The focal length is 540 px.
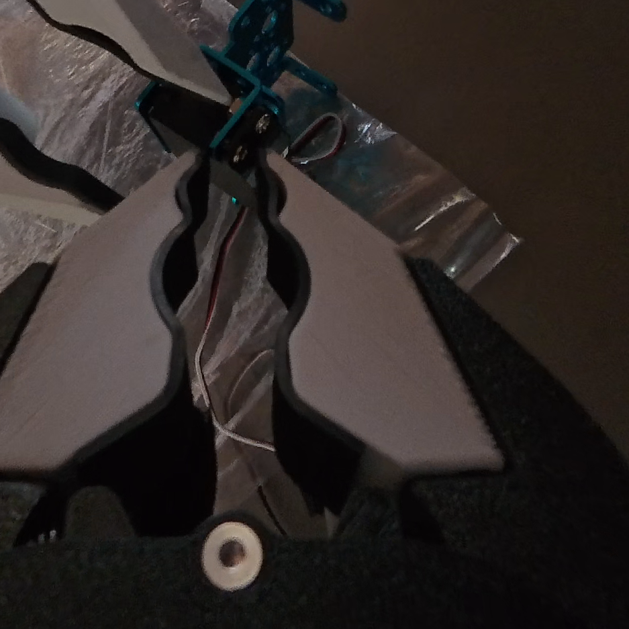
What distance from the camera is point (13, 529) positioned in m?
0.059

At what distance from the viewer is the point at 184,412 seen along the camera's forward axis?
0.074m

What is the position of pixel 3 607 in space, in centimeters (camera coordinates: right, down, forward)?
(-2.8, 2.5, 5.1)

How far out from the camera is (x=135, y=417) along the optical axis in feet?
0.228

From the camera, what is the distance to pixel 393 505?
0.067 meters

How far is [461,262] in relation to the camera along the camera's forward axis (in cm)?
17.1

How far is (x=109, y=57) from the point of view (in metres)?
0.241

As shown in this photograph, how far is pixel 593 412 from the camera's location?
0.507 feet

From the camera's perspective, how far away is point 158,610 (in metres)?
0.053

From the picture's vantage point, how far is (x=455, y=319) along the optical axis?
89mm
